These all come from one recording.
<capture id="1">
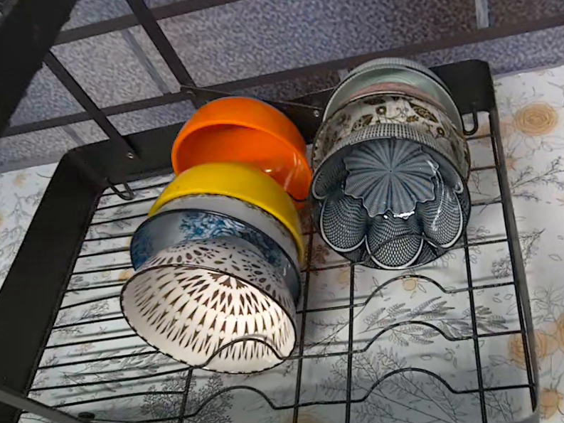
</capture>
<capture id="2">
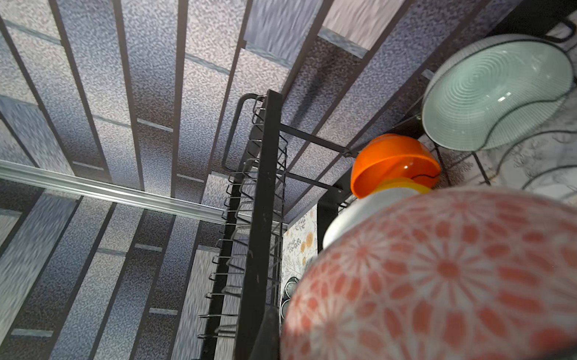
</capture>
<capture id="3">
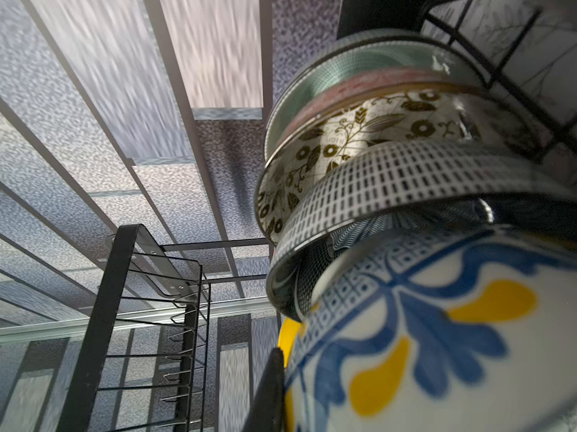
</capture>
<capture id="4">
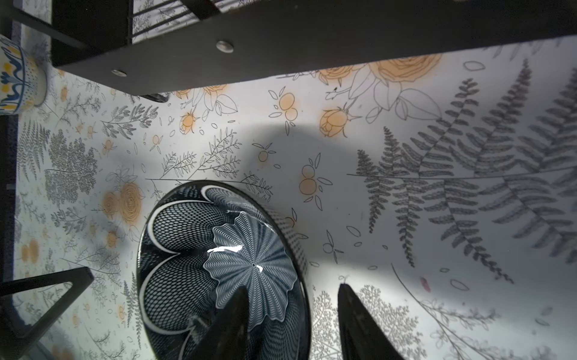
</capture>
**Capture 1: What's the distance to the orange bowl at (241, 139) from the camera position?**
41.4 cm

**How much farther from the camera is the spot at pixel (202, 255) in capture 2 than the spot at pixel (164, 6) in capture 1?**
22.4 cm

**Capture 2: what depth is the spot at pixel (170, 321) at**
66.1 cm

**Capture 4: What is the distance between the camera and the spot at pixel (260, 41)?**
10.5 cm

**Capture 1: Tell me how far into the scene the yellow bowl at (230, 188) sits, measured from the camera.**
35.0 cm

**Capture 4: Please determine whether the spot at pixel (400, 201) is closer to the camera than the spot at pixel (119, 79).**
Yes

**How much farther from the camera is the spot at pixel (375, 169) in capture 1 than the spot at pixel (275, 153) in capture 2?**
13.5 cm

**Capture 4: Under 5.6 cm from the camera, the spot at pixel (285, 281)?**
No

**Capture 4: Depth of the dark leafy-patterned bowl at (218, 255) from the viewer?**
15.5 cm

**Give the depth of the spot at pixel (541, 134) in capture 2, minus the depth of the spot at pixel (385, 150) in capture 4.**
11.3 cm

